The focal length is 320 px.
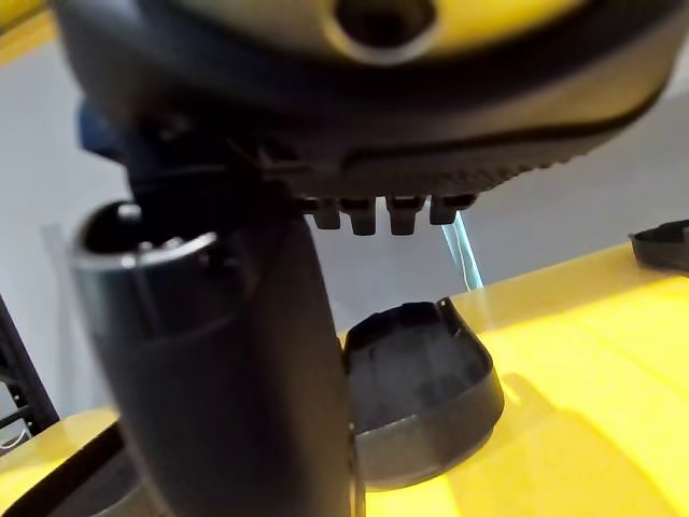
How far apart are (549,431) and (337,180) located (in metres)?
0.213

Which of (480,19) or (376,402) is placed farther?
(376,402)

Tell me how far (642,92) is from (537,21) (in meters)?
0.026

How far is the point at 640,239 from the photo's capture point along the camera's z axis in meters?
0.373

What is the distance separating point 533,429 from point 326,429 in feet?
0.627

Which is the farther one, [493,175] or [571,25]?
[493,175]

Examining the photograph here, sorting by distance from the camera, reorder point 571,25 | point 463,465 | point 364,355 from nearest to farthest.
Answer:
point 571,25
point 463,465
point 364,355

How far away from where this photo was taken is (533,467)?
0.577 feet

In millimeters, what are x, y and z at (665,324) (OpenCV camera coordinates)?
(254, 49, 260)

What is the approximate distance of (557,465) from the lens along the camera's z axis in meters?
0.173

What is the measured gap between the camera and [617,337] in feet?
0.873

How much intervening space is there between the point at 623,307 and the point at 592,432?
179mm

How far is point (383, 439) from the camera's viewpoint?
0.194 metres

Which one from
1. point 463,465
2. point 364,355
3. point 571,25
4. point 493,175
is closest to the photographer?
point 571,25

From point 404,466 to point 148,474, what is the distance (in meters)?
0.174

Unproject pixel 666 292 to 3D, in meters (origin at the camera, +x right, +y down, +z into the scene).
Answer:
(0.296, 0.026, 0.303)

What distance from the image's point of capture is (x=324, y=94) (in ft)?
0.151

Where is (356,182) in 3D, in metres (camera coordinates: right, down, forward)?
(0.001, -0.017, 0.068)

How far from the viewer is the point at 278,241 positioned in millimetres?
61

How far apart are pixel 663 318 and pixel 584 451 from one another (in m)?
0.173

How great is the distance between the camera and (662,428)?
0.174 metres

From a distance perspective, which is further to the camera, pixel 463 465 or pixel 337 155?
pixel 463 465

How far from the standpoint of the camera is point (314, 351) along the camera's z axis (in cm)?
6.8
